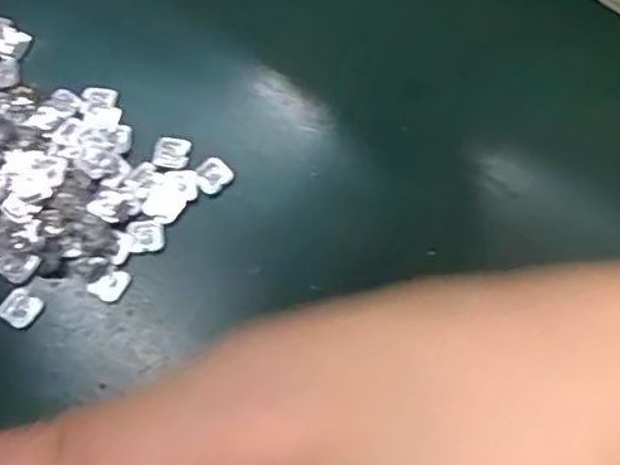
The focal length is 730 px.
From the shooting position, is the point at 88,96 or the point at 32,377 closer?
the point at 32,377

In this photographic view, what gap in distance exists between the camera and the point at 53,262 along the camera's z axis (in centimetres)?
22.2

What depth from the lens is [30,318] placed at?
0.217 metres

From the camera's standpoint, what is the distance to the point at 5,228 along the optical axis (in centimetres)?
22.1

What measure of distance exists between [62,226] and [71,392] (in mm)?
50

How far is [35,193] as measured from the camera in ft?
0.733

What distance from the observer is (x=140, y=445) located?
0.367 feet

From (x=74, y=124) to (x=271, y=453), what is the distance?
0.160m

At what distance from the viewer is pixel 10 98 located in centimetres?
23.5

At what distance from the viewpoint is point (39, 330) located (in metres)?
0.217

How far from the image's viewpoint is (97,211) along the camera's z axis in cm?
22.3

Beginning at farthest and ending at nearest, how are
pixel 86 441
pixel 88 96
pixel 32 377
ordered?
pixel 88 96 > pixel 32 377 > pixel 86 441

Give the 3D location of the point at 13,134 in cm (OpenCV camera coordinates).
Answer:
(-9.3, -3.1, 22.8)

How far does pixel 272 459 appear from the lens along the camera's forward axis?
106 mm

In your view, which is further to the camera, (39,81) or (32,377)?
(39,81)

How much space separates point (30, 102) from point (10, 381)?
0.088m

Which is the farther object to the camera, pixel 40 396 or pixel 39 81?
pixel 39 81

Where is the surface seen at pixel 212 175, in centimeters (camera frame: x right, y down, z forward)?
(-3.1, -1.8, 23.0)

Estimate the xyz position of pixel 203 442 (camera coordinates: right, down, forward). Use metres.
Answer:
(-0.016, 0.032, 0.110)

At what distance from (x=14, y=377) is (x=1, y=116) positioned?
8.2 centimetres

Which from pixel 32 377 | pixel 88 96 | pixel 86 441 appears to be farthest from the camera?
pixel 88 96

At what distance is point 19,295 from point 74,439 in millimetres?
117

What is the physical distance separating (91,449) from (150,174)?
0.424ft
